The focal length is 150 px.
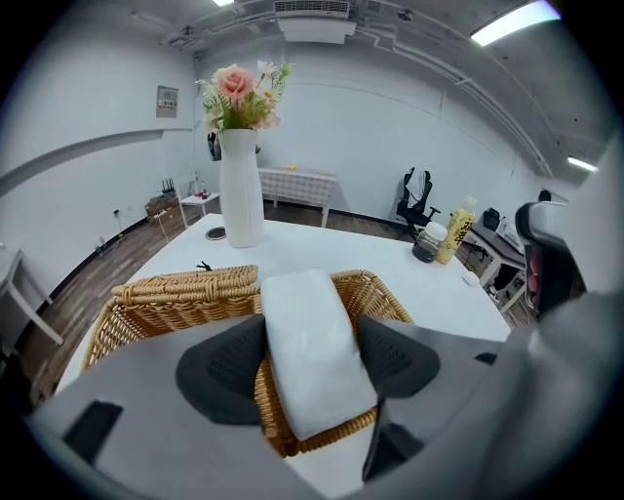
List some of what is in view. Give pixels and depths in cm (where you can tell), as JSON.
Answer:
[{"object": "wicker basket box", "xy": [383, 294], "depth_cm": 14.4}, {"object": "white tissue pack", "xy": [310, 341]}]

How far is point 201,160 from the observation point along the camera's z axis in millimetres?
2182

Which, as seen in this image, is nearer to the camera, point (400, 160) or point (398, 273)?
point (398, 273)

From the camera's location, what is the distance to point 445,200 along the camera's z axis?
2.094 metres

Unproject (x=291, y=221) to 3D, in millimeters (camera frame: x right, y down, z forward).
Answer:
(-307, -368, 2095)

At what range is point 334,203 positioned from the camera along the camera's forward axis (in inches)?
96.04

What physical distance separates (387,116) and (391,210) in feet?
4.987

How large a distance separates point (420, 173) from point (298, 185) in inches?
75.38

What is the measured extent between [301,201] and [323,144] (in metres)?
1.005

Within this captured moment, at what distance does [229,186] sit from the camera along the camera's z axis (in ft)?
0.799

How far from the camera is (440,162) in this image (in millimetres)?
1799

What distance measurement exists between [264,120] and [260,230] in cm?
21.9

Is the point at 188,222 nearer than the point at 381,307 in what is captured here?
No

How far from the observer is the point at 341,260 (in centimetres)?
32.4

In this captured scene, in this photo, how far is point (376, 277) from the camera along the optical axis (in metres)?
0.157

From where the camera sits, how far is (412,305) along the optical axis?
9.34 inches

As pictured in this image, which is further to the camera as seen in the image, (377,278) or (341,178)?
(341,178)

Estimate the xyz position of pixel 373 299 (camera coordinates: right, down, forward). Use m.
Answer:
(0.070, 0.060, 0.156)
